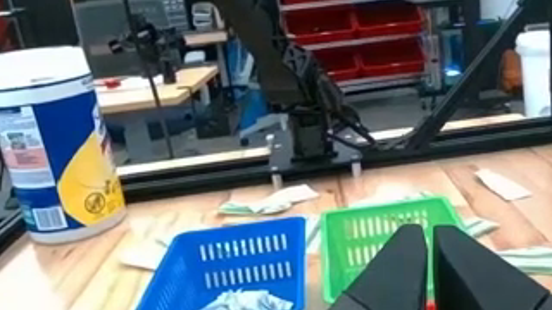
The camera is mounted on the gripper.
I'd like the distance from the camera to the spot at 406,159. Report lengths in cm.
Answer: roughly 74.8 centimeters
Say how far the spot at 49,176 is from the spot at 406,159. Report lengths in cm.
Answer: roughly 42.7 centimeters
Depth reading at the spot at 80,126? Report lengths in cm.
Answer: roughly 65.5 centimeters
